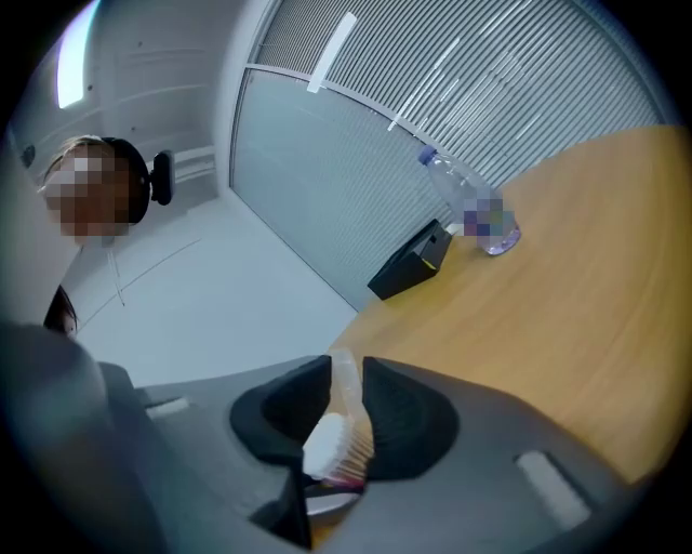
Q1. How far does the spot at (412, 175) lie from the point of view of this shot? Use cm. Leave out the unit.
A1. 61.5

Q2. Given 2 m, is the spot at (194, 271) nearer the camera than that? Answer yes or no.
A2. Yes

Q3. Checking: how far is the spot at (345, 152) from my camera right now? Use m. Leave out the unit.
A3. 0.700

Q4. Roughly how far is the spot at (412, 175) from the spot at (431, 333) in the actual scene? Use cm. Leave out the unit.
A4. 67.0

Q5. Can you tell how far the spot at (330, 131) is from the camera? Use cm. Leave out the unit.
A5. 66.8

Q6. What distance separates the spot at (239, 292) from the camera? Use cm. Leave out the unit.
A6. 119.8

